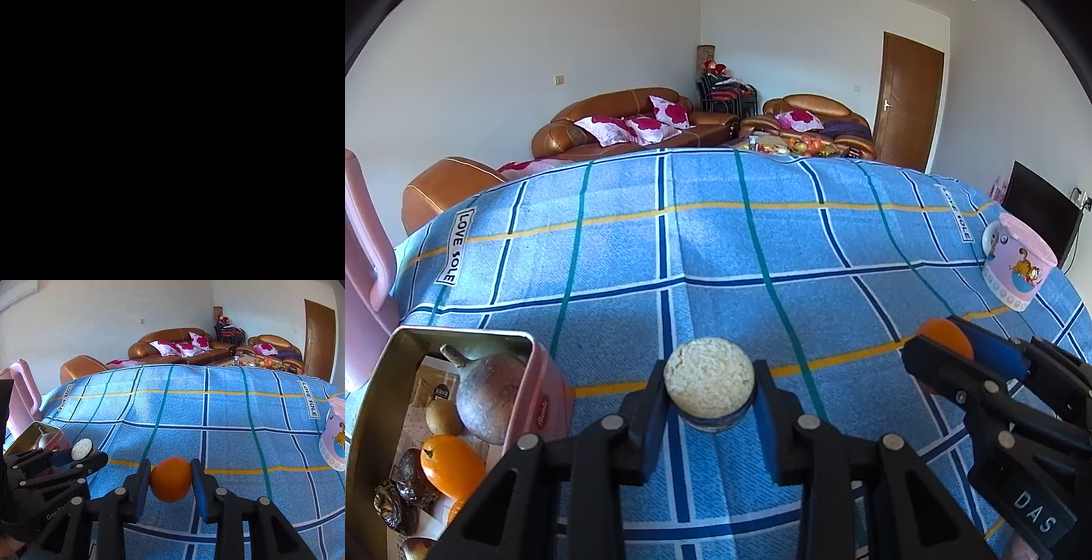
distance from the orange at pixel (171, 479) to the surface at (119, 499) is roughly 4.2 cm
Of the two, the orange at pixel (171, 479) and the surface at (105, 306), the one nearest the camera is the orange at pixel (171, 479).
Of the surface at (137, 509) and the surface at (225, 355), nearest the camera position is the surface at (137, 509).
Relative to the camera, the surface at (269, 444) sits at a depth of 17.9 cm.
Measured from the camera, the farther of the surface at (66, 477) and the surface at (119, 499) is the surface at (66, 477).
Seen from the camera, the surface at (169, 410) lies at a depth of 26.2 cm.
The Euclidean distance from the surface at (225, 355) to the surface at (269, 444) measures 293.9 cm.
